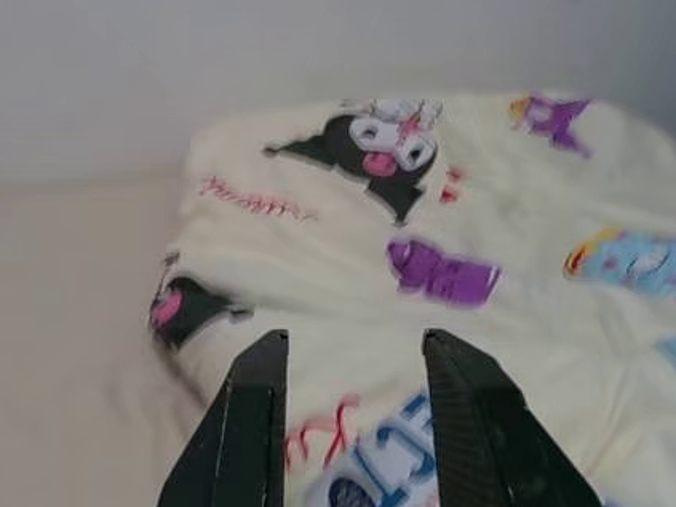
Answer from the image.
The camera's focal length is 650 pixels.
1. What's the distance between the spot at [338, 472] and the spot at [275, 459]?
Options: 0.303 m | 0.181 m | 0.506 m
0.303 m
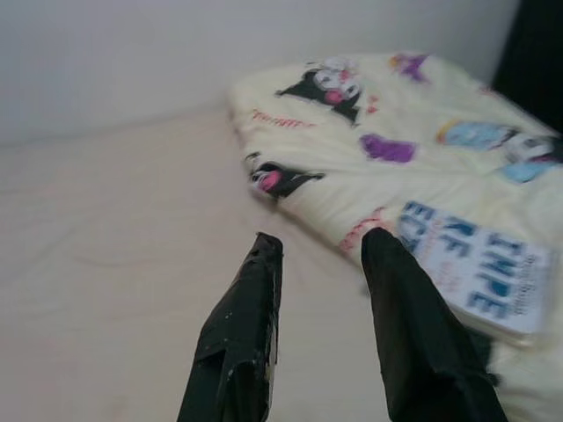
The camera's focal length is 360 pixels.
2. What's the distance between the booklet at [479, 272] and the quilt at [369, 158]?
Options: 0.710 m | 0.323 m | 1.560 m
0.323 m
